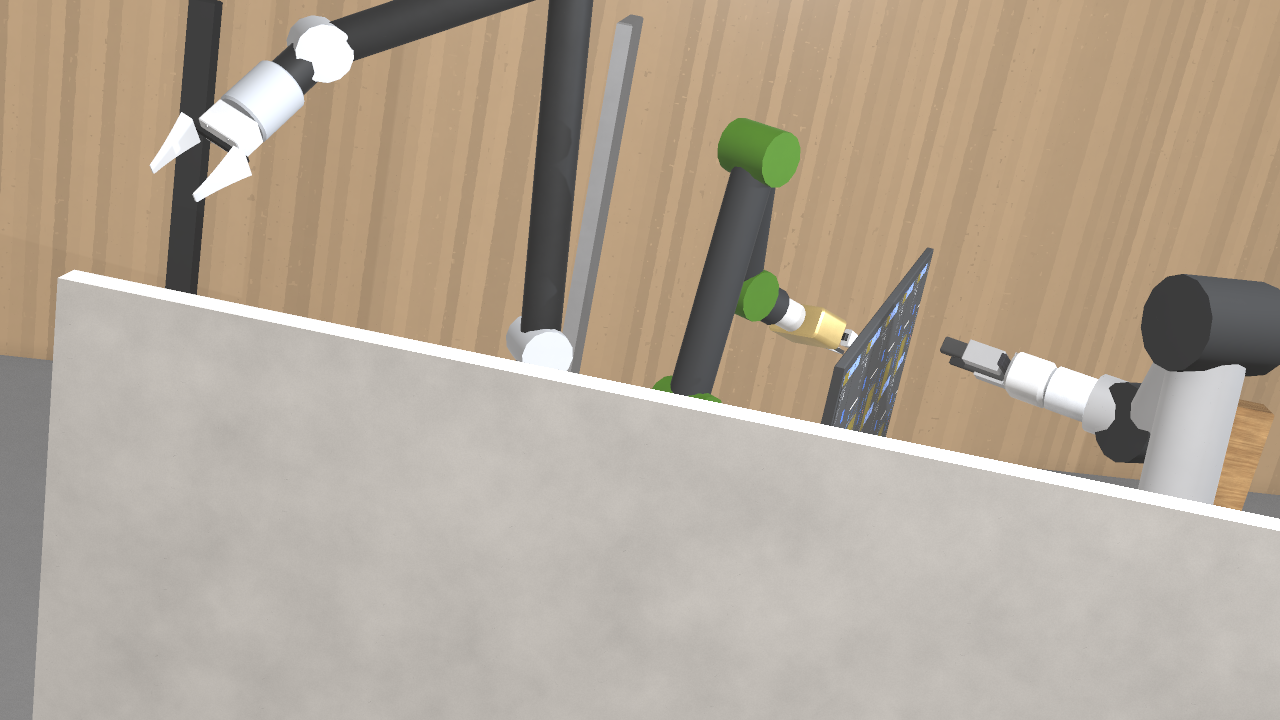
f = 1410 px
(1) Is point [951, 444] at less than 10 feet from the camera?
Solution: Nope
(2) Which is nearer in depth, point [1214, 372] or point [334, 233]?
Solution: Point [1214, 372]
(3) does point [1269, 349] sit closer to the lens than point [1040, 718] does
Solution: Nope
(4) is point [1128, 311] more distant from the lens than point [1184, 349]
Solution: Yep
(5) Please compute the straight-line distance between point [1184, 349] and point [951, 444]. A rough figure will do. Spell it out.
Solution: Thirteen feet
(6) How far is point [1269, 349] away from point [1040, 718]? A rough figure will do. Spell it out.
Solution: Two feet
